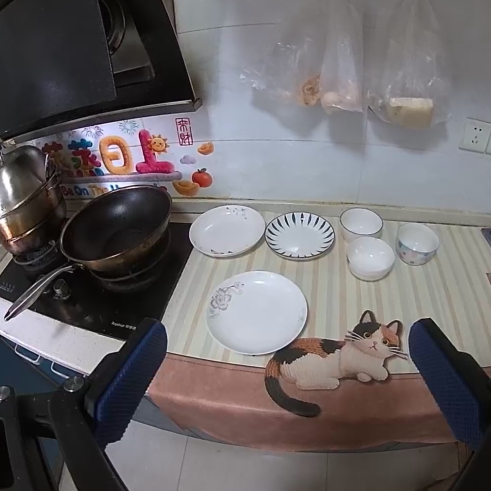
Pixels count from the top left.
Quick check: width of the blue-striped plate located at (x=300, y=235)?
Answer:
7.3 inches
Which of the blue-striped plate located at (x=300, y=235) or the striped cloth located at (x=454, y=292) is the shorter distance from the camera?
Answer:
the striped cloth
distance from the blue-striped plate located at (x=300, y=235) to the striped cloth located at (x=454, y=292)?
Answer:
16.8 inches
